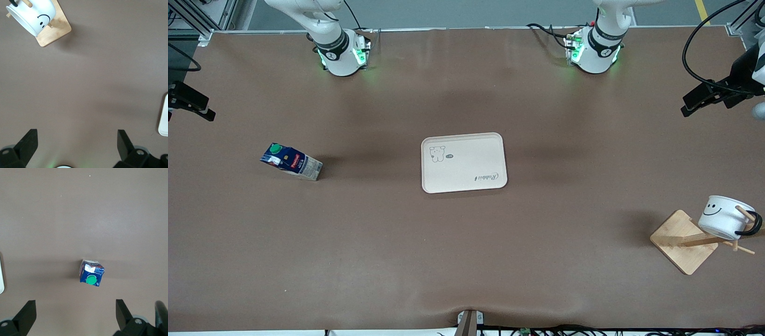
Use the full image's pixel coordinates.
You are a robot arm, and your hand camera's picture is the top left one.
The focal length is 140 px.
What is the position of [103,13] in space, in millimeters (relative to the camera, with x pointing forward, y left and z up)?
(585, -84, 305)

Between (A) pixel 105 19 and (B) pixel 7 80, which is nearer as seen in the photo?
(A) pixel 105 19

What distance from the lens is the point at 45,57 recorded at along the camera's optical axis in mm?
628

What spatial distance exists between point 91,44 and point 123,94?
27.4cm

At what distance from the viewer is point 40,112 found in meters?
0.67

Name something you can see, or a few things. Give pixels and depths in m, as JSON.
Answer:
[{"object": "cup", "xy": [34, 15], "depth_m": 0.327}, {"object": "rack", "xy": [54, 32], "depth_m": 0.600}]

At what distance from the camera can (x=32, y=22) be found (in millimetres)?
329

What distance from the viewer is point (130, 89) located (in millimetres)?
629

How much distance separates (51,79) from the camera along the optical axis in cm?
64.1

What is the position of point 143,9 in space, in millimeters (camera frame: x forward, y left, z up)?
(574, -257, 316)

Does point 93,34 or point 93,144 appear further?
point 93,144

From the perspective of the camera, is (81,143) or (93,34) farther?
(81,143)

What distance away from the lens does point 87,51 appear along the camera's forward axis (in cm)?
61.3

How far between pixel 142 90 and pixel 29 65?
538mm

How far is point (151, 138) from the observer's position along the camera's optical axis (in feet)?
2.16

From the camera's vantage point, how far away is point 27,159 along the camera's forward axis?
12.4 cm

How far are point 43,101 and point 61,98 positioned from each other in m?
0.09

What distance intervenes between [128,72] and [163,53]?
0.17m
